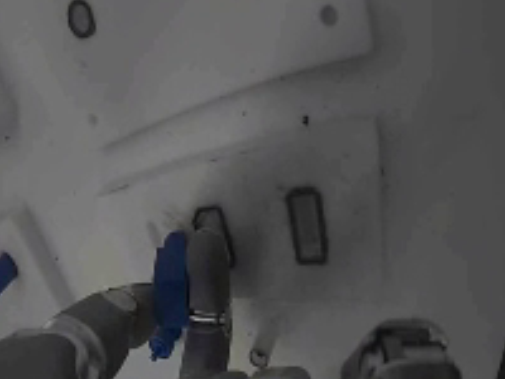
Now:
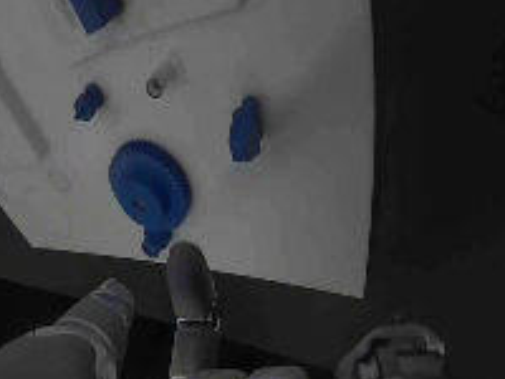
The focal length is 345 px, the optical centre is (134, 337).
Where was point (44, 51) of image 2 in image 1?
[117, 270]
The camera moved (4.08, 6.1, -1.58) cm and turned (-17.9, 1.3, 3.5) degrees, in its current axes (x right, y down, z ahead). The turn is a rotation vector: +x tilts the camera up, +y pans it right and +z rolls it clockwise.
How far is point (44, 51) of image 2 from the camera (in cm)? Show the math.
Match in image 1: (117, 270)
Lens distortion: too large to triangulate
Depth ≈ 19.0 cm
